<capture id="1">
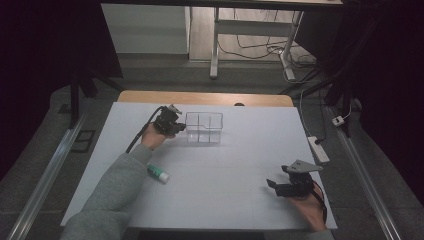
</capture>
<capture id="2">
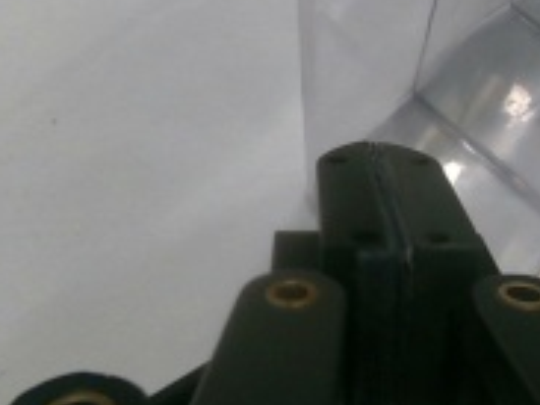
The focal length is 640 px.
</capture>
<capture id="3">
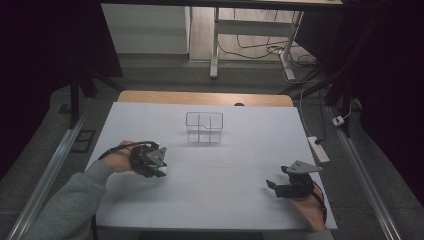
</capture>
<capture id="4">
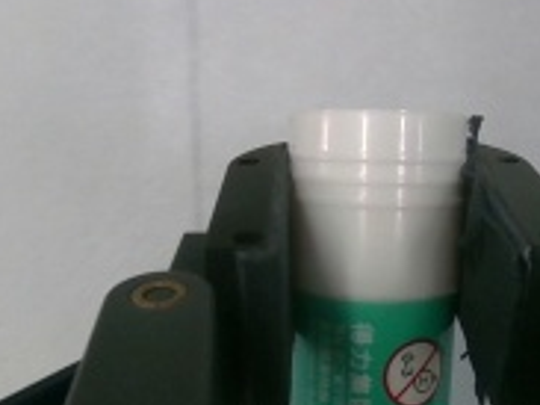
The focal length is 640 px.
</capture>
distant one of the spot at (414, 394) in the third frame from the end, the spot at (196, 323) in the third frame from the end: the spot at (196, 323) in the third frame from the end
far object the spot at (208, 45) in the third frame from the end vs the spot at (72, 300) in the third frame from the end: the spot at (208, 45) in the third frame from the end
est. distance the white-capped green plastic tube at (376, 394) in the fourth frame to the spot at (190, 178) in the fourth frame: 0.07 metres
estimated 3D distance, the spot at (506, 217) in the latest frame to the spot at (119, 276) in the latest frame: 0.10 metres
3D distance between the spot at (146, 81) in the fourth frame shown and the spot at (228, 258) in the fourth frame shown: 0.09 metres
